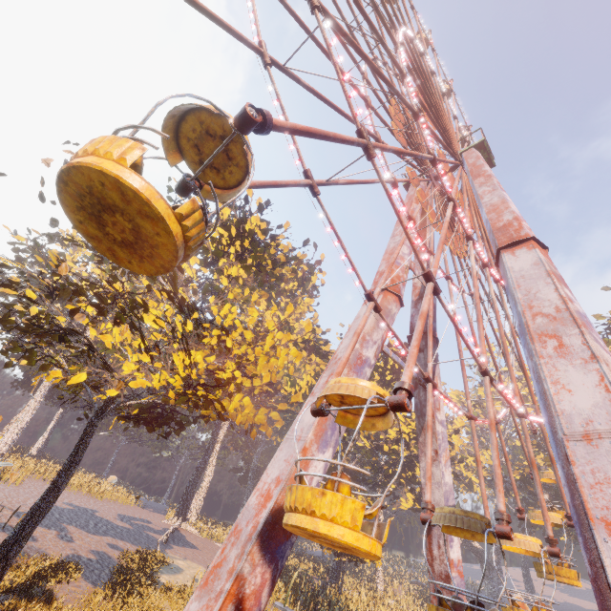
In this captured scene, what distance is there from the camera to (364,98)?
15805 mm

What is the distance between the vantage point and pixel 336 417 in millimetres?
6887

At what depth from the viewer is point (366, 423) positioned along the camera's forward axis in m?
6.78

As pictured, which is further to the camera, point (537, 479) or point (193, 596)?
point (537, 479)

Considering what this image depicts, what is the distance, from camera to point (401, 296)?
15.0 meters

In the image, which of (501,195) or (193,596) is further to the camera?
(501,195)

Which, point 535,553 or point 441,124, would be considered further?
point 441,124

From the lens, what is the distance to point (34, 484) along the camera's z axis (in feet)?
99.0

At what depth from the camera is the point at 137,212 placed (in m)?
3.52

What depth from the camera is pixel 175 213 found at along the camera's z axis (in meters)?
3.63

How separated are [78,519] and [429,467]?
87.3 ft

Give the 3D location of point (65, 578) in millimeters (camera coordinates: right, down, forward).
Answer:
(-11298, 12825, 14375)

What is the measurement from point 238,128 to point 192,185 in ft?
5.68

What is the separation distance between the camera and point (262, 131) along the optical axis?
4941 mm

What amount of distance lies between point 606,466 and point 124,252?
786 centimetres

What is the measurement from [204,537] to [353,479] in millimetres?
17677

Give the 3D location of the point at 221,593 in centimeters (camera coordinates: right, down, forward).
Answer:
(-185, 639, 678)

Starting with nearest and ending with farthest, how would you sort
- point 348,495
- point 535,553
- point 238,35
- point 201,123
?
1. point 348,495
2. point 201,123
3. point 238,35
4. point 535,553

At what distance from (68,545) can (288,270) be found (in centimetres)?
2090

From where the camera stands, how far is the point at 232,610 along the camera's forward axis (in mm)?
6613

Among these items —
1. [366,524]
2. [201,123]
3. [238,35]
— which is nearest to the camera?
[201,123]

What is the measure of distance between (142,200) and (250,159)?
2400mm

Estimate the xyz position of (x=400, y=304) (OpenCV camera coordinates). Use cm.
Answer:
(478, -7, 1538)
